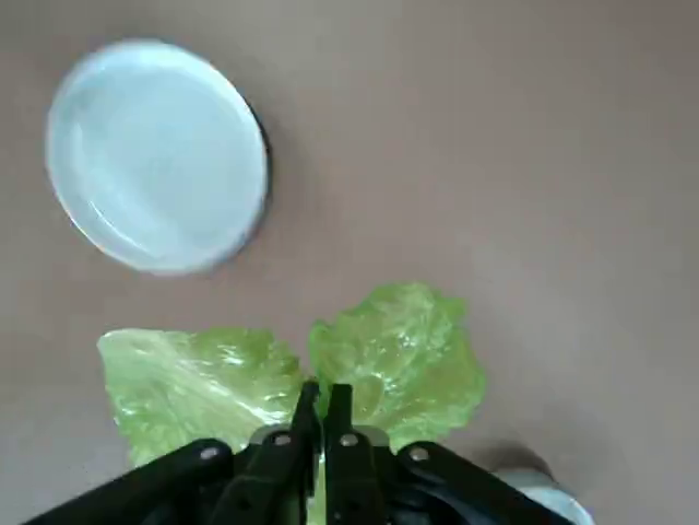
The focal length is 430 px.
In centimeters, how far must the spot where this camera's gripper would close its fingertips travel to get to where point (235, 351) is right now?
4.0

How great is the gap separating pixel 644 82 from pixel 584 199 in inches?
4.03

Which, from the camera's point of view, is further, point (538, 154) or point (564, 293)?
point (564, 293)

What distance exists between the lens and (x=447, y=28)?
0.340 metres

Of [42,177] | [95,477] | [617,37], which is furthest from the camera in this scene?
[95,477]

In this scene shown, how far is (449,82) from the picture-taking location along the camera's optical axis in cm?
35.0

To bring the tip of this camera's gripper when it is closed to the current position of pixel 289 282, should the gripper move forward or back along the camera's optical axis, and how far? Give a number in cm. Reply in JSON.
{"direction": "forward", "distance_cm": 24.0}

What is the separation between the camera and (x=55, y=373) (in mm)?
424

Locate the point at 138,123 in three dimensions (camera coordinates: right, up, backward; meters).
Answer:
(-0.179, 0.122, -0.353)

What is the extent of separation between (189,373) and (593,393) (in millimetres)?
405

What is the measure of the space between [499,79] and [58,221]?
1.342 feet

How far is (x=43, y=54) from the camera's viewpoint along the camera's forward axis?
1.152 ft

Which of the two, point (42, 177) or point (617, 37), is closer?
point (617, 37)

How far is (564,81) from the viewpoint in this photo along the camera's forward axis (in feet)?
1.138

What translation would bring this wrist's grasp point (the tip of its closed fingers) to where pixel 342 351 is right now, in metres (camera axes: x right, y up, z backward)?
(0.005, 0.019, -0.004)

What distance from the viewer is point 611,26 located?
0.337m

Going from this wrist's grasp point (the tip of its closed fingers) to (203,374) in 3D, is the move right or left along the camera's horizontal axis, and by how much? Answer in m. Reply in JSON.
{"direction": "left", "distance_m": 0.046}

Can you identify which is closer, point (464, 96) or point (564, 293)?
point (464, 96)

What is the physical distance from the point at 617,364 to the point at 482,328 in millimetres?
139

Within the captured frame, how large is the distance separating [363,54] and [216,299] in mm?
252

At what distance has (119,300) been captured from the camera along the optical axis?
1.323ft

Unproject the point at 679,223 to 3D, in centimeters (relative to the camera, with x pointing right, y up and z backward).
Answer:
(29.2, 4.0, -37.3)

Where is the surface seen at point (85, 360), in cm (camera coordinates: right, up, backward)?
(-26.5, -9.2, -42.0)

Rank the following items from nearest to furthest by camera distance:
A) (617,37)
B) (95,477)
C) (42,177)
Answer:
(617,37)
(42,177)
(95,477)

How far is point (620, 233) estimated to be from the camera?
377mm

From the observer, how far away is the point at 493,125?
0.357 m

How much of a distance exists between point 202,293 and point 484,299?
26.4cm
